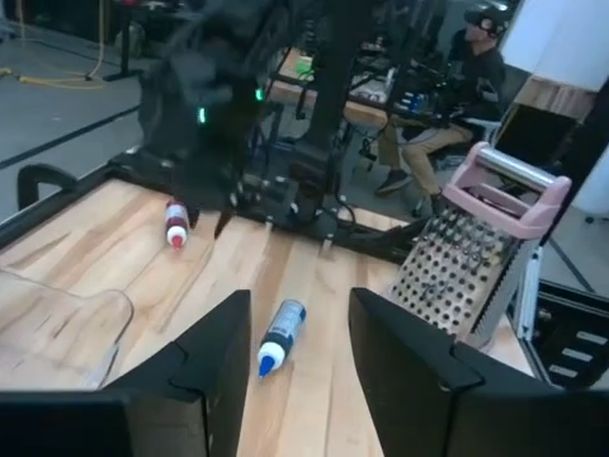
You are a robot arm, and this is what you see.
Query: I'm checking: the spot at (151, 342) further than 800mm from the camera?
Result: Nope.
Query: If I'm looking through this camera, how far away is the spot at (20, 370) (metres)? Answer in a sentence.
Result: The spot at (20, 370) has a depth from the camera of 0.366m.
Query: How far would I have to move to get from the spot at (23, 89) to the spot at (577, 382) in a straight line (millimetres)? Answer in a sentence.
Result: Measured point to point, the spot at (23, 89) and the spot at (577, 382) are 4420mm apart.
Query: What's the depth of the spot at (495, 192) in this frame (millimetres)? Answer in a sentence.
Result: The camera sees the spot at (495, 192) at a depth of 526mm.
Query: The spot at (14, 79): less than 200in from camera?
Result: Yep.
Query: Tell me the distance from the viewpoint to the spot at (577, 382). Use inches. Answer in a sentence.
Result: From where the picture was taken, the spot at (577, 382) is about 31.3in away.
